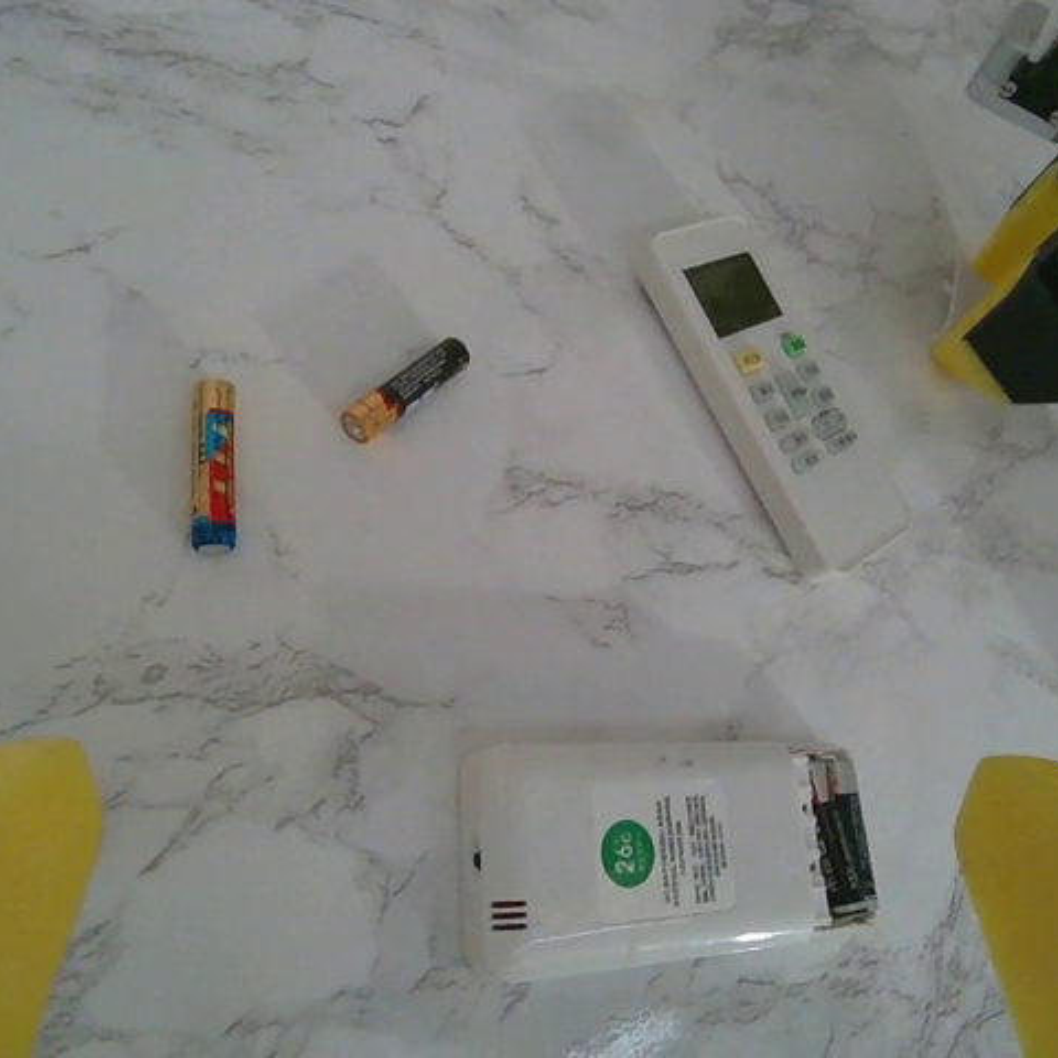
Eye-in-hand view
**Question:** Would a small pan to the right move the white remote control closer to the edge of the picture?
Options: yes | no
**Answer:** no

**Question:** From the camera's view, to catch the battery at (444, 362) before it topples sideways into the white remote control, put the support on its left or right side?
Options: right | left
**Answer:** right

